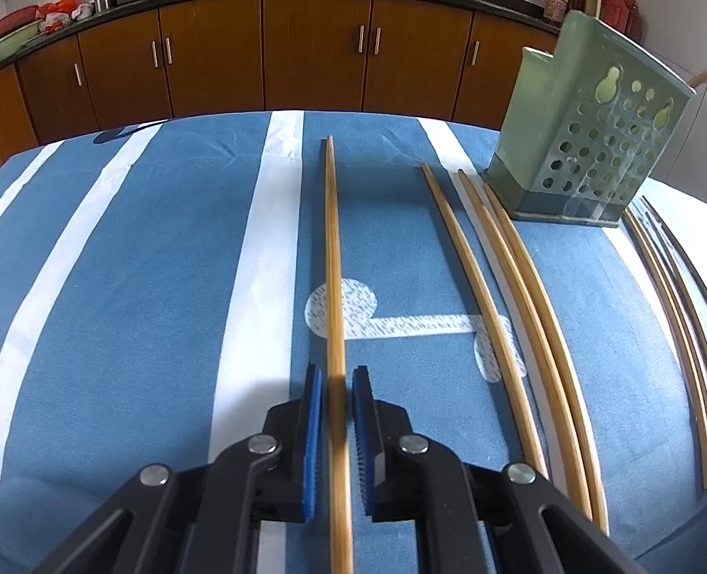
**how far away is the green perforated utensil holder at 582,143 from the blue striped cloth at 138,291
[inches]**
10.5 in

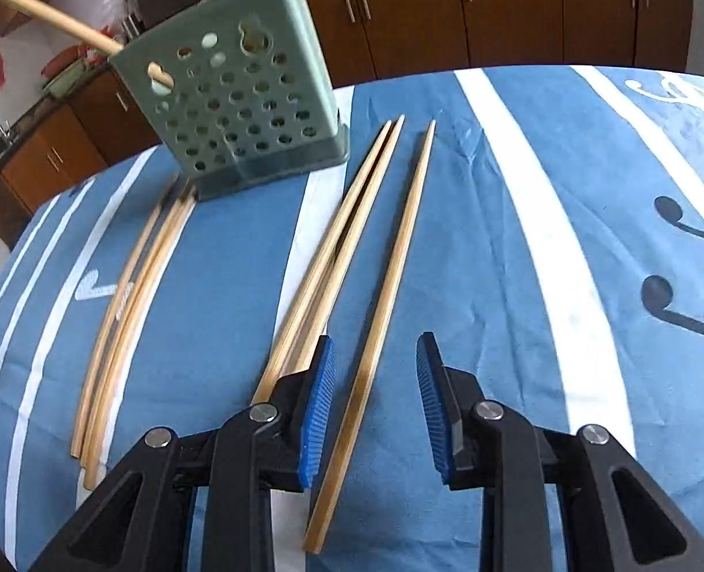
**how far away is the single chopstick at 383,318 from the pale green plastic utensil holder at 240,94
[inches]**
6.6 in

